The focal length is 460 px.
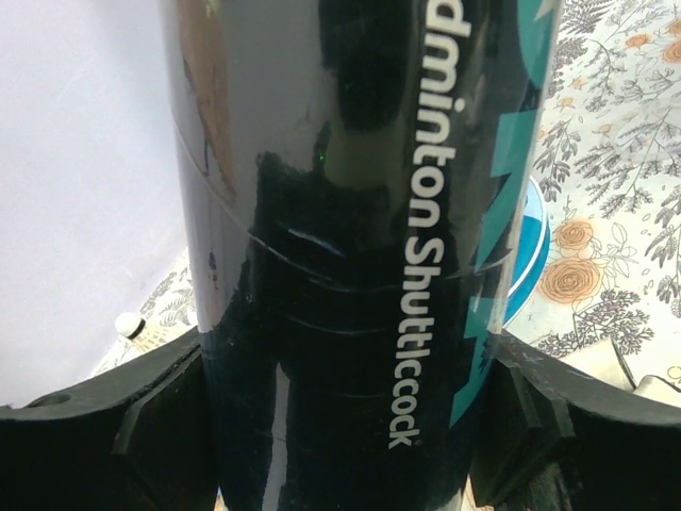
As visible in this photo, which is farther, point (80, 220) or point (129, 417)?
point (80, 220)

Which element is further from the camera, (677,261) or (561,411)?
(677,261)

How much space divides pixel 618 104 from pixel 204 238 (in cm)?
44.1

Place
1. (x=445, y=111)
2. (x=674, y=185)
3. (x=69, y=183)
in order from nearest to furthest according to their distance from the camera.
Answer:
1. (x=445, y=111)
2. (x=674, y=185)
3. (x=69, y=183)

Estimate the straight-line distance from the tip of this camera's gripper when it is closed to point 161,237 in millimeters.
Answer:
655

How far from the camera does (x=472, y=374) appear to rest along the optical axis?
0.083 meters

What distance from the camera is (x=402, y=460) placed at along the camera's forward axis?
81 millimetres

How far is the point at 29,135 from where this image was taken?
0.612 meters

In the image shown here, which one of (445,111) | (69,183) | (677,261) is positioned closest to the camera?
(445,111)

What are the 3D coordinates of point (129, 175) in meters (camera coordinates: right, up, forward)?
(-0.317, 0.121, 0.701)

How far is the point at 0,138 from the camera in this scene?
0.591m

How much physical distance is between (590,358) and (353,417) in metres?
0.216

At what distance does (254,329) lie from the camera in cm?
7.4

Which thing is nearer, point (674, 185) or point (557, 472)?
point (557, 472)

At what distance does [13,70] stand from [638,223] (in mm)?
723

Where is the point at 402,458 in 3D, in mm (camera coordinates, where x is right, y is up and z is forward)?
(11, -36, 81)

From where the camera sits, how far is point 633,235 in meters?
0.307

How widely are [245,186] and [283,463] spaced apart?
51 millimetres

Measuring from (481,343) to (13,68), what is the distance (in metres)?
0.728

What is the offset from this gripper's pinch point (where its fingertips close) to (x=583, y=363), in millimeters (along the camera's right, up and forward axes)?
(129, -39, 94)

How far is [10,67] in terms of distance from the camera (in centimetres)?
59.7

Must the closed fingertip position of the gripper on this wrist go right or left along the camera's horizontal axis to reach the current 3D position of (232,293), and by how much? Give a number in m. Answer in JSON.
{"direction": "left", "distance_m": 0.021}

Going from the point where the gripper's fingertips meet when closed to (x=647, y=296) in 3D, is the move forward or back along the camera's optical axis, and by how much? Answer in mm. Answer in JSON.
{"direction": "forward", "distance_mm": 126}

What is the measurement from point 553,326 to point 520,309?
0.028 meters

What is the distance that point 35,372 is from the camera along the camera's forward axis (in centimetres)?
62.1

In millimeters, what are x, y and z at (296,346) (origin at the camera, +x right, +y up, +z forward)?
(-7, -14, 71)

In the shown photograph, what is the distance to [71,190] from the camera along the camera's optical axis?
64.8 centimetres
